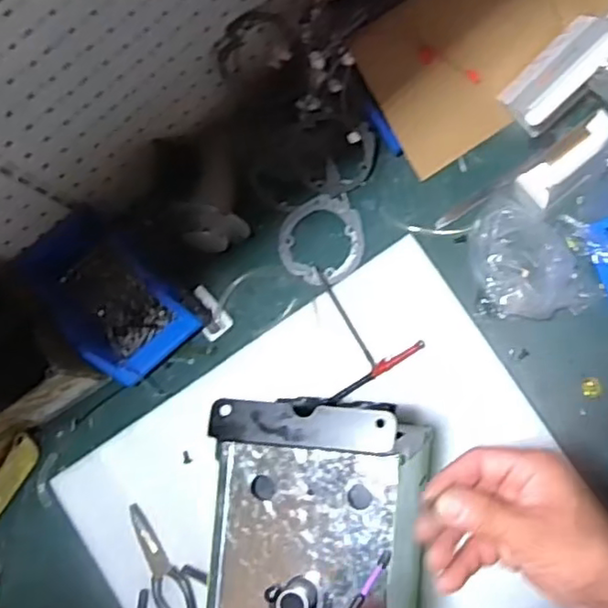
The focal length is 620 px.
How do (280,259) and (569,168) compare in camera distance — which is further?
(280,259)

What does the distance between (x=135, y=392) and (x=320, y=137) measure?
0.38 meters

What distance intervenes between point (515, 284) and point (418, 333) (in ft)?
0.42

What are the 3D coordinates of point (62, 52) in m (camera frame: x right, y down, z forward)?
(-0.205, -0.224, 0.651)

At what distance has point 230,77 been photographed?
795 mm

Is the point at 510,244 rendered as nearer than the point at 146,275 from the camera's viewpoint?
Yes

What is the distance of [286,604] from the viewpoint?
0.46m

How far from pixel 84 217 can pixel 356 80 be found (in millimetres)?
358

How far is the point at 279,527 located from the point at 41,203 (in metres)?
0.48

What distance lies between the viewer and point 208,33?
722 mm

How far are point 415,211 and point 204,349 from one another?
31.0 cm

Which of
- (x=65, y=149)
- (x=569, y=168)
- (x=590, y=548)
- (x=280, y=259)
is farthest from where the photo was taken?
(x=280, y=259)

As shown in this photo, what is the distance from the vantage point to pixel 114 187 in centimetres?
81.4

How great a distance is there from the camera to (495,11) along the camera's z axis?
2.261ft

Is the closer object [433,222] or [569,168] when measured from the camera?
[569,168]

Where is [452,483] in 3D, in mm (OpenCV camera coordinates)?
(92, 111, 367)

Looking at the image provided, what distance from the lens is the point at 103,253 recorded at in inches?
33.04

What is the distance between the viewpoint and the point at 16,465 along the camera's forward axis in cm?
83.1

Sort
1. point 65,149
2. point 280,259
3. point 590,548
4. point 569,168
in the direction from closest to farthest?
1. point 590,548
2. point 569,168
3. point 65,149
4. point 280,259

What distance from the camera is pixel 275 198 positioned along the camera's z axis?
0.82m

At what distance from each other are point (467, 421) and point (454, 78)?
400 mm

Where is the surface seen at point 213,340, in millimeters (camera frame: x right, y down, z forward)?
(-100, 48, 812)

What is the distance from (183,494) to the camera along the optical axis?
775 millimetres
